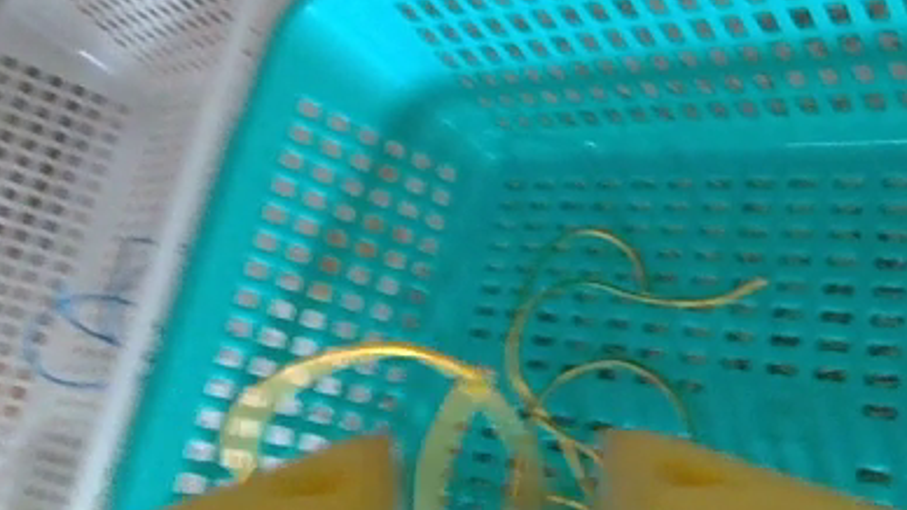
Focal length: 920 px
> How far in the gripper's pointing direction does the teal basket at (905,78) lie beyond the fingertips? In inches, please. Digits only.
7.3
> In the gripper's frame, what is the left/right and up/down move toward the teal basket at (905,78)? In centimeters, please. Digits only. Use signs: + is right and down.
12.6, 3.0
